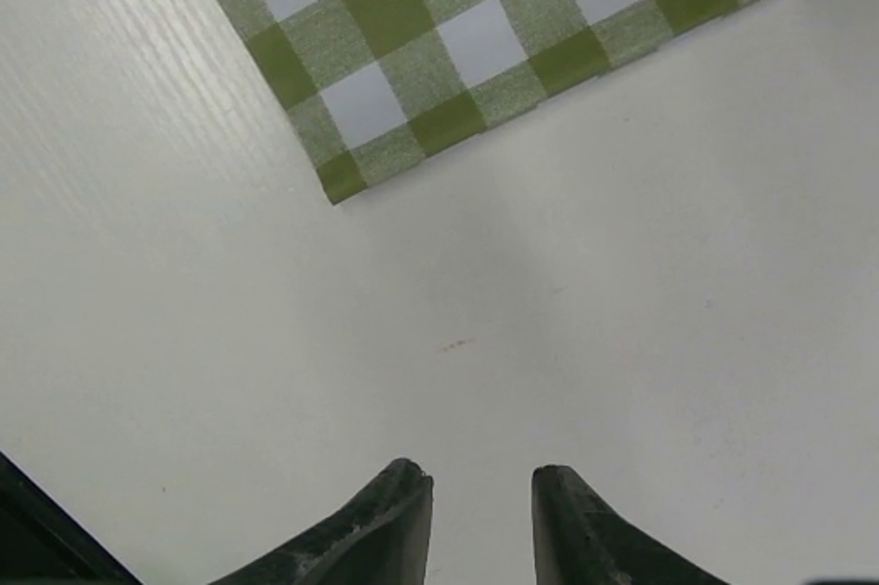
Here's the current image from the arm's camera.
### Is the gripper lined up with the green-and-white checked cloth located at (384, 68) to within 16 mm? Answer yes or no.
no

### Going 290 mm along the direction the fingers point: short of the green-and-white checked cloth still? Answer yes or no.
no

